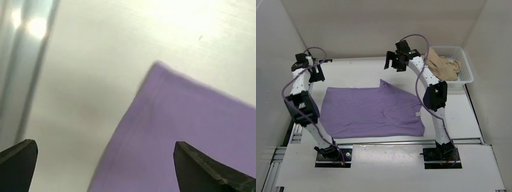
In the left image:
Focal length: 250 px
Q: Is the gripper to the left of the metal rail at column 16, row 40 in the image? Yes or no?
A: No.
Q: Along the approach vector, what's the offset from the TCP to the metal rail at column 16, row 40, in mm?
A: 151 millimetres.
